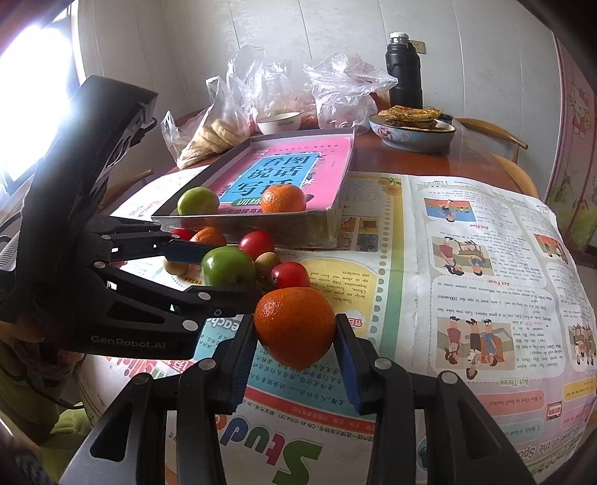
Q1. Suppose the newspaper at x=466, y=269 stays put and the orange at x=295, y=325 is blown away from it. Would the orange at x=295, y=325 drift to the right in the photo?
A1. No

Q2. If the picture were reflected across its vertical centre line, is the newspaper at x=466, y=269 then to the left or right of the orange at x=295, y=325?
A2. Left

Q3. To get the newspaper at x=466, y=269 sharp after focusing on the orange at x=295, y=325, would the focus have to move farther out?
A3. Yes

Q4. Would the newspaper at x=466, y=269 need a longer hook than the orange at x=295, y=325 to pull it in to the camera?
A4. Yes

